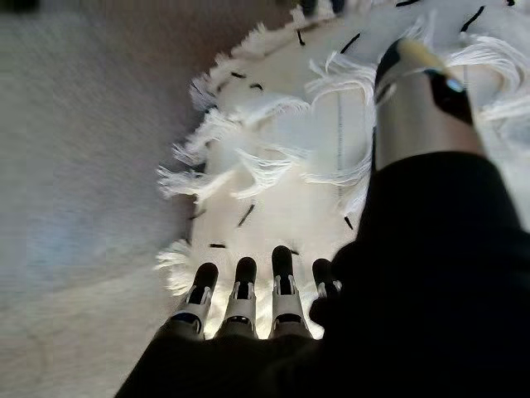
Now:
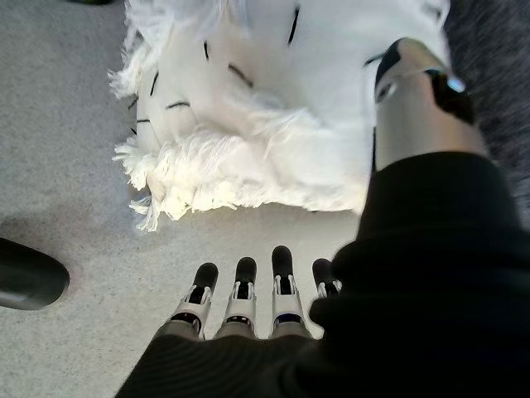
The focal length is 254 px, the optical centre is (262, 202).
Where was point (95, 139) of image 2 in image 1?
[143, 252]
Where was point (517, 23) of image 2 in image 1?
out of view
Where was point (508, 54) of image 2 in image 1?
out of view
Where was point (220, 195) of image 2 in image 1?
hidden
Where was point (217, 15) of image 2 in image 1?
hidden
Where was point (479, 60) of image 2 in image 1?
out of view
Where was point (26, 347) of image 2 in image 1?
out of view
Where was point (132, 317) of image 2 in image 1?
out of view
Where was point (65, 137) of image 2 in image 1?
[109, 251]
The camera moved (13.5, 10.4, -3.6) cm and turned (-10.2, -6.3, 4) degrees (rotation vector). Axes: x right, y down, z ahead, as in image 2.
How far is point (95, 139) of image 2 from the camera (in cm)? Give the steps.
Match in image 1: (143, 252)
Lens distortion: small
With the camera's turn undone = (143, 252) rotated by (10.2, 6.3, -4) degrees = (180, 212)
Parallax in x = 180 − 95 = 85 px
Pixels from centre = 180 − 262 = -82 px
Depth = (focal length × move right − pixels from centre × move ahead) / parallax = (254 × 13.5 − (-82) × (-3.6)) / 85 = (3429 − 295.2) / 85 = 3133.8 / 85 = 36.9 cm
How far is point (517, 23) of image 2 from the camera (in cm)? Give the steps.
Match in image 1: out of view, so can't triangulate
Estimated depth ≈ 18.4 cm
